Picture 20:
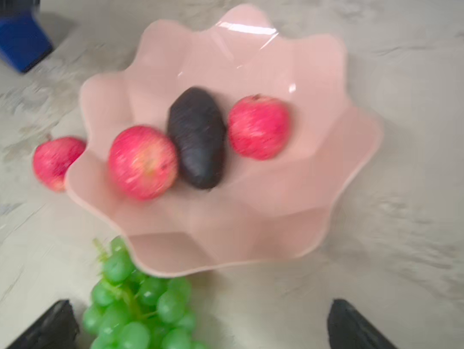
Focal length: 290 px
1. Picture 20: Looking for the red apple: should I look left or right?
left
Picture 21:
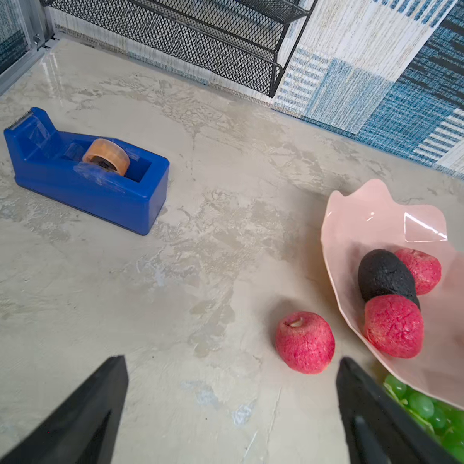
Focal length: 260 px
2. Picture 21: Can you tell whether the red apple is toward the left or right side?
right
